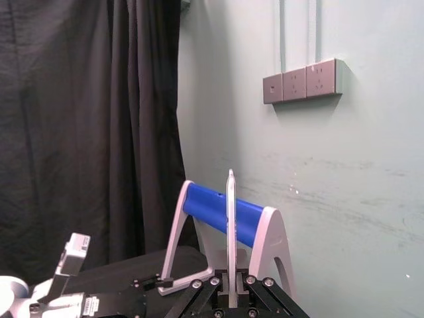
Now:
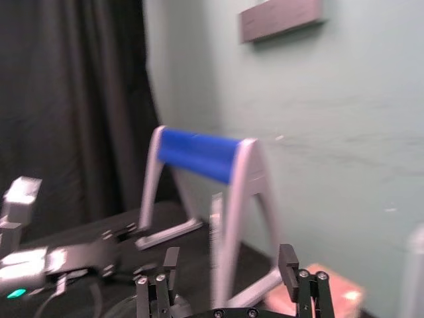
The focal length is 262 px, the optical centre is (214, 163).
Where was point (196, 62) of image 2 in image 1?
[220, 114]
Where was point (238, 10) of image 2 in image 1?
[261, 75]
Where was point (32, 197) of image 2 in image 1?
[85, 251]
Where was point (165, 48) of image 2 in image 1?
[193, 98]
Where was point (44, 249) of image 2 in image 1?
[81, 295]
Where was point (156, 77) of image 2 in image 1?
[182, 122]
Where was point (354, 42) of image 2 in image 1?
[367, 115]
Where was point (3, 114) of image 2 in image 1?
[45, 152]
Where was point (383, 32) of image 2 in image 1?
[394, 110]
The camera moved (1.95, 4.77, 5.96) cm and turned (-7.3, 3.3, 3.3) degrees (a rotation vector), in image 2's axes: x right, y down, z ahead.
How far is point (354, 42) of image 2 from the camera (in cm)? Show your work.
Same point in image 1: (367, 115)
Lens distortion: small
Without the rotation = (367, 115) rotated by (7.3, -3.3, -3.3) degrees = (348, 73)
Disparity in y = 73 − 42 = 31 px
Pixels from centre = 73 − 163 = -90 px
Depth = (focal length × move down − pixels from centre × move ahead) / disparity = (262 × 4.77 − (-90) × 5.96) / 31 = (1249.74 − (-536.4)) / 31 = 1786.14 / 31 = 57.6 cm
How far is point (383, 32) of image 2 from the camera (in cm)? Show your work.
Same point in image 1: (394, 110)
Lens distortion: small
Without the rotation = (394, 110) rotated by (7.3, -3.3, -3.3) degrees = (374, 67)
Disparity in y = 67 − 32 = 35 px
Pixels from centre = 67 − 163 = -96 px
Depth = (focal length × move down − pixels from centre × move ahead) / disparity = (262 × 4.77 − (-96) × 5.96) / 35 = (1249.74 − (-572.16)) / 35 = 1821.9 / 35 = 52.1 cm
